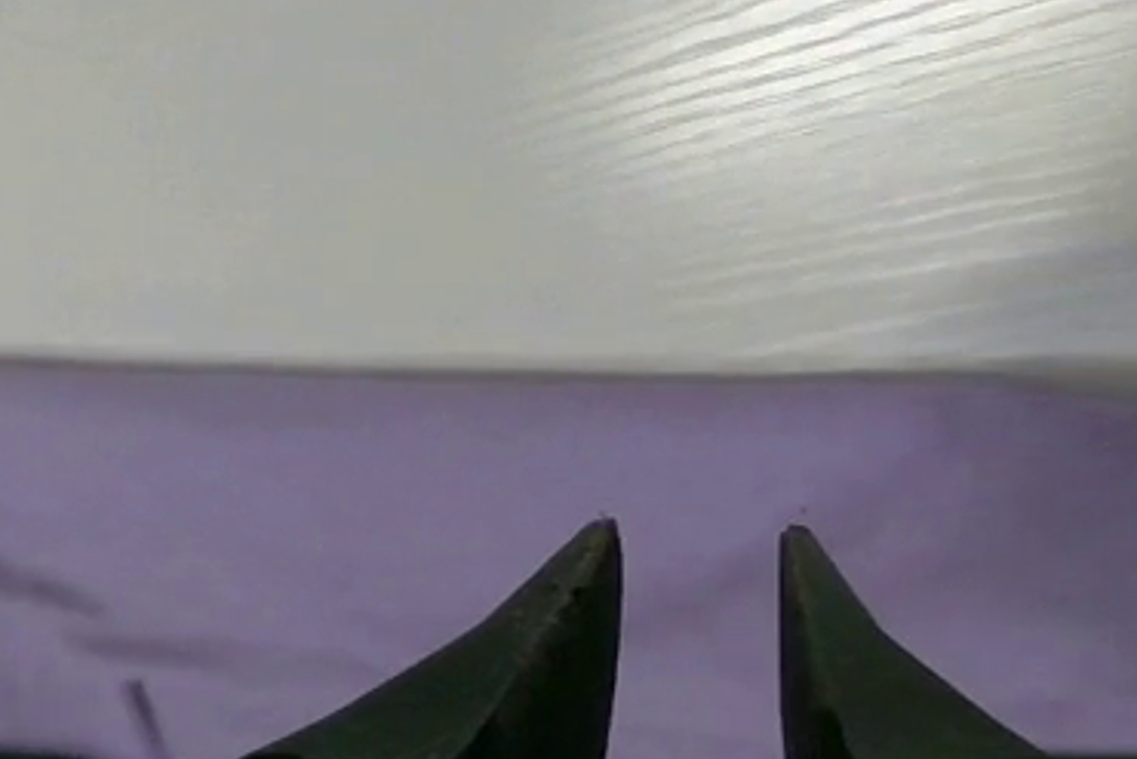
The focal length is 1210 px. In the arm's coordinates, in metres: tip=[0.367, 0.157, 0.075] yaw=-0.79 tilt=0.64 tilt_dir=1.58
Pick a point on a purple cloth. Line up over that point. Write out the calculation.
Purple cloth: at (139, 573)
Going straight down, the gripper lands at: (888, 370)
Error right in the image ≈ -0.208 m
Error up in the image ≈ -0.101 m
Image right, in the arm's axes = (cos(yaw), sin(yaw)) = (cos(-0.79), sin(-0.79)) = (0.704, -0.710)
Image up, in the arm's axes = (-sin(yaw), cos(yaw)) = (0.710, 0.704)
Move = error right × image right + error up × image up = -0.208 × (0.704, -0.710) + (-0.101) × (0.710, 0.704) = (-0.218, 0.077) m
Target = tip + move = (0.367, 0.157) + (-0.218, 0.077) = (0.149, 0.234) m
Length of the move = √((-0.218)² + 0.077²) = 0.231 m
Lined up before the move (within 0.02 m)? 0.231 ≥ 0.02, so no
